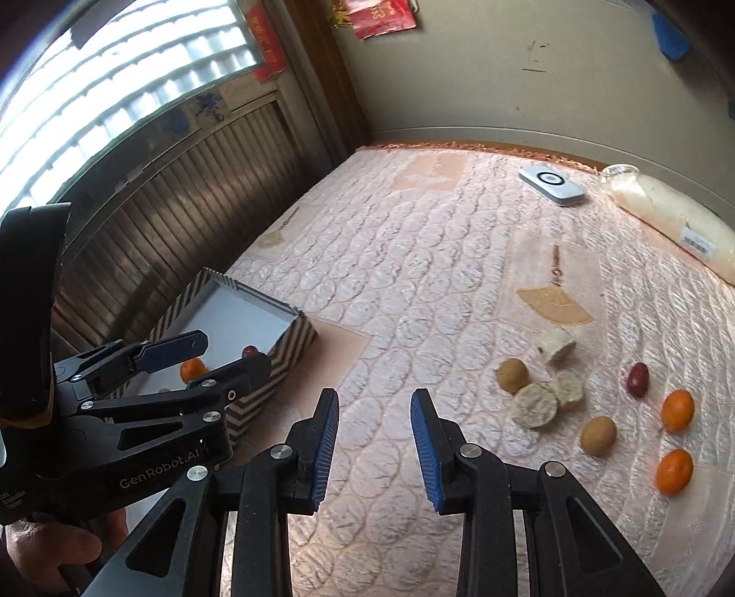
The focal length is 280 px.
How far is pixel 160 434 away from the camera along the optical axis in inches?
2.98

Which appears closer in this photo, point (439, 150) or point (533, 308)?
point (533, 308)

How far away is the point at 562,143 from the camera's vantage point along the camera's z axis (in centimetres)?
43.7

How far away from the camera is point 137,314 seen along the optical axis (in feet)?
1.20

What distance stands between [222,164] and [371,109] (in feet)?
1.46

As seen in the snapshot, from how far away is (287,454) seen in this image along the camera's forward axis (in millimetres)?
77

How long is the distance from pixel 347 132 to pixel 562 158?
0.54 m

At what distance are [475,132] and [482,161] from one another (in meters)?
0.27

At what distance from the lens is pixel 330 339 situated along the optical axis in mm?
258

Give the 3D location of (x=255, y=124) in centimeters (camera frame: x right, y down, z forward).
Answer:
(-24.2, -42.8, 45.0)

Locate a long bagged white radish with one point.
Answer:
[675, 221]

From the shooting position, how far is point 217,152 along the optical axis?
0.41m

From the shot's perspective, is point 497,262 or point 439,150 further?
point 439,150

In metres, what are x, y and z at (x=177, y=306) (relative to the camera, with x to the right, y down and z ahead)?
(-0.269, -0.028, 0.329)

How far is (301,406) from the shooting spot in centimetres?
22.5

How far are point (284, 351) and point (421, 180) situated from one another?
0.33 m

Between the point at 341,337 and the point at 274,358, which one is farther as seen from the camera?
the point at 341,337

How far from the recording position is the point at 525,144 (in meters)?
0.50
